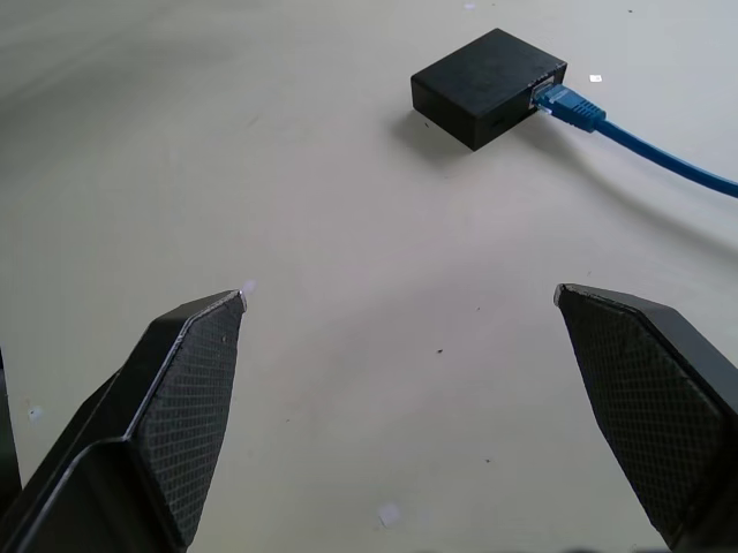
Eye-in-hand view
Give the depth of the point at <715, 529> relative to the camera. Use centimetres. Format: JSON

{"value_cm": 6.0}

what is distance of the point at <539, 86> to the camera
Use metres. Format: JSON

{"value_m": 0.206}

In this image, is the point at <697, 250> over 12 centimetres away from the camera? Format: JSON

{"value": true}

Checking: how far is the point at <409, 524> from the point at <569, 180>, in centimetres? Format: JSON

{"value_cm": 14.8}

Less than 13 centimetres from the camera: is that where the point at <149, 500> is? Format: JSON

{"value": true}

